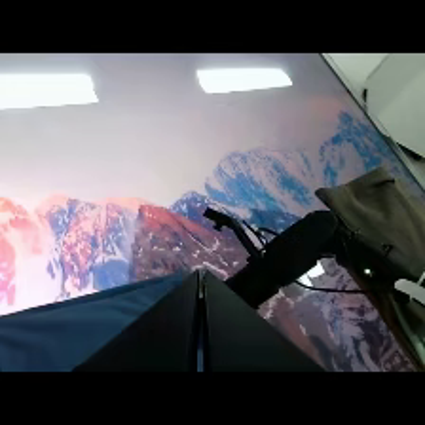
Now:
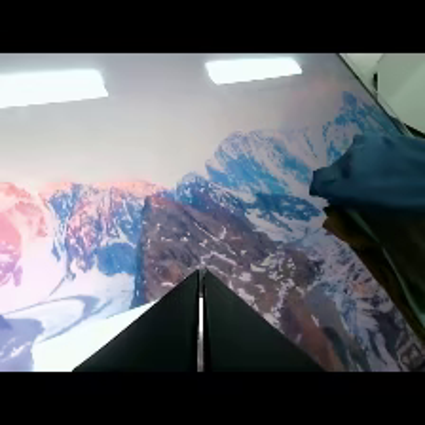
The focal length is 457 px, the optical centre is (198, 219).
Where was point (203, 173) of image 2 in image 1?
[202, 191]
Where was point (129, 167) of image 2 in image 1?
[127, 183]
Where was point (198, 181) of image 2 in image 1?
[194, 196]
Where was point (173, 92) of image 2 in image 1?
[172, 107]
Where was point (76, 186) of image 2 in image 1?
[73, 202]
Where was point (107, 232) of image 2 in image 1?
[103, 249]
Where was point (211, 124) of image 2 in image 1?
[209, 141]
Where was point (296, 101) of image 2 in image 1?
[294, 120]
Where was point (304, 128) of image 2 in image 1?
[301, 147]
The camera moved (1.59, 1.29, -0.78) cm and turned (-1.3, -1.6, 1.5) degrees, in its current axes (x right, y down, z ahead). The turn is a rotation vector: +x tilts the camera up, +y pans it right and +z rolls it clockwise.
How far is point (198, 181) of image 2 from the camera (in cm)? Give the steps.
In image 1: (194, 196)
Lens distortion: small
With the camera's turn undone = (194, 196) rotated by (1.3, 1.6, -1.5) degrees = (206, 186)
Parallax in x = 206 - 198 = 8 px, too small to triangulate
Depth by eye ≈ 79.9 cm
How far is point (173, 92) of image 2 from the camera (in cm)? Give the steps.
In image 1: (172, 107)
Lens distortion: small
With the camera's turn undone = (172, 107) rotated by (1.3, 1.6, -1.5) degrees = (182, 97)
Parallax in x = 182 - 173 = 9 px, too small to triangulate
Depth by eye ≈ 89.7 cm
